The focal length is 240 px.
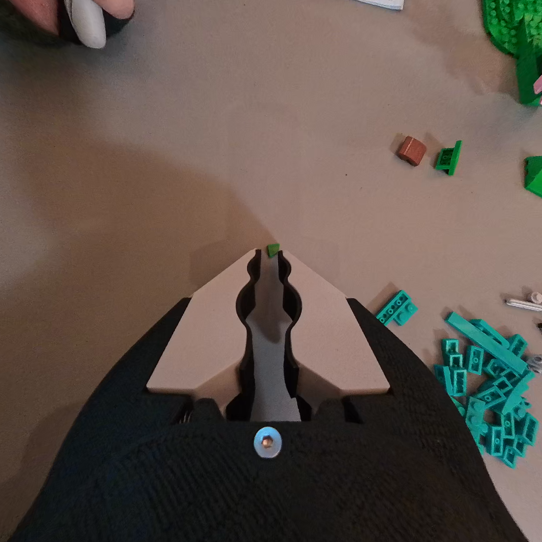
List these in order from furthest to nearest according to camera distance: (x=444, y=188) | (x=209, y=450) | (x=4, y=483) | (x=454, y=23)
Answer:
1. (x=454, y=23)
2. (x=444, y=188)
3. (x=4, y=483)
4. (x=209, y=450)

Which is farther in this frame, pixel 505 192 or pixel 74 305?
pixel 505 192

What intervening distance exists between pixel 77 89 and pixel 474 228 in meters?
0.290

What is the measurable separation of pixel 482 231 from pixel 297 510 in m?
0.207

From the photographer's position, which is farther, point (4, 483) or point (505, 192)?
point (505, 192)

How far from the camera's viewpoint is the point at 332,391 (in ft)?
0.211

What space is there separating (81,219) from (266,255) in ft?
0.384

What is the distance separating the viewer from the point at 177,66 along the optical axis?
0.176 meters

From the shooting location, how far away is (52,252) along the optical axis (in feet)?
0.478

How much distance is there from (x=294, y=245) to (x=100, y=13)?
181mm

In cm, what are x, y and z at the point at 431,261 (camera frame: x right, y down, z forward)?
(10.9, -0.6, 16.5)

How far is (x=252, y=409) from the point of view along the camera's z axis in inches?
5.48

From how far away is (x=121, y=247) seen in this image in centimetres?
15.0

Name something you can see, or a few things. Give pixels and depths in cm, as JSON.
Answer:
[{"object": "green build", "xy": [523, 31], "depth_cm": 19.8}, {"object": "grey table", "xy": [200, 109], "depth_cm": 17.2}, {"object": "green bracket", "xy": [447, 158], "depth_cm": 17.4}]

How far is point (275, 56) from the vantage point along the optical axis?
18.5 centimetres

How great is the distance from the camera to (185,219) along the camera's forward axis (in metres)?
0.157

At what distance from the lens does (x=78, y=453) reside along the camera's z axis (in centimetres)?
5.1

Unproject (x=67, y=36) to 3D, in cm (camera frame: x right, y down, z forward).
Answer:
(-13.3, -15.3, 16.0)
